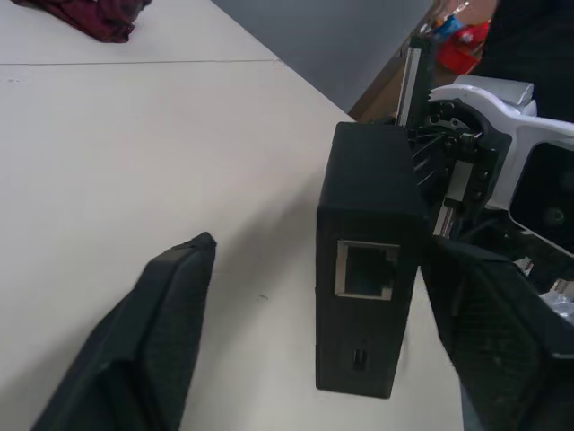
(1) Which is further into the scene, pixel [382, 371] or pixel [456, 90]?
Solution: pixel [456, 90]
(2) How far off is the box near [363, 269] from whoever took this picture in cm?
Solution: Maybe 8.5 cm.
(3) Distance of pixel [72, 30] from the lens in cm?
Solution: Roughly 31.0 cm from the viewpoint.
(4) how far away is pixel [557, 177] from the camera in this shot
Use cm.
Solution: About 13.1 cm from the camera.
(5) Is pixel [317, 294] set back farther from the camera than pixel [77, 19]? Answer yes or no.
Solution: No
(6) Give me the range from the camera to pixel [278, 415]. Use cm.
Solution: 17.2 cm.
